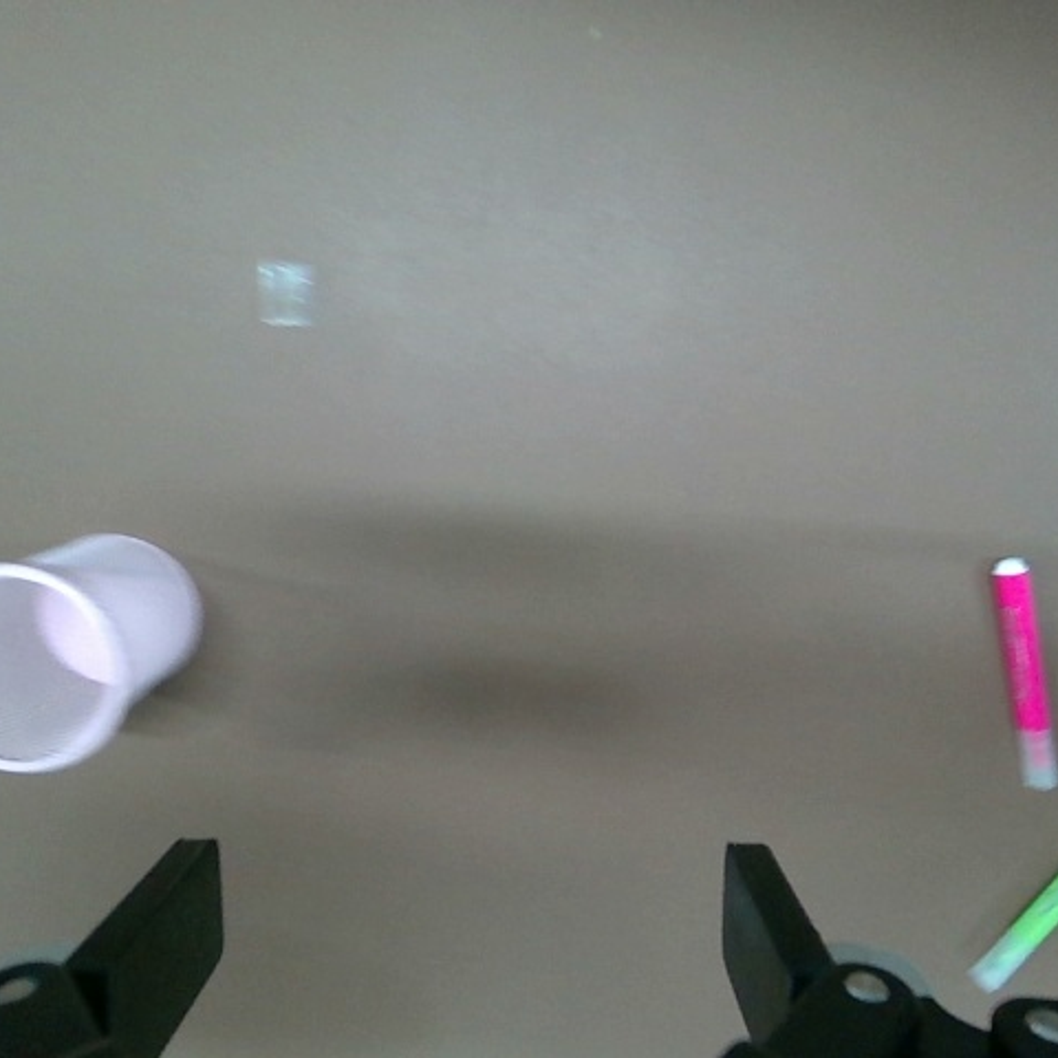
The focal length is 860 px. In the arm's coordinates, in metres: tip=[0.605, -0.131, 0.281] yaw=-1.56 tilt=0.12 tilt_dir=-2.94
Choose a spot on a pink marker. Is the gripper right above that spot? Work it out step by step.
Pink marker: pixel (1010, 574)
Spot straight below the gripper: (497, 548)
Error right in the image ~ 0.273 m
Error up in the image ~ -0.020 m
Image right, in the arm's axes = (cos(yaw), sin(yaw)) = (cos(-1.56), sin(-1.56)) = (0.011, -1.000)
Image up, in the arm's axes = (-sin(yaw), cos(yaw)) = (1.000, 0.011)
Move = error right * image right + error up * image up = 0.273 * (0.011, -1.000) + (-0.020) * (1.000, 0.011) = (-0.017, -0.273) m
Goal = tip + move = (0.605, -0.131) + (-0.017, -0.273) = (0.588, -0.404) m
Length of the move = sqrt((-0.017)**2 + (-0.273)**2) = 0.274 m
Lined up (within 0.02 m)? 0.274 >= 0.02, so no
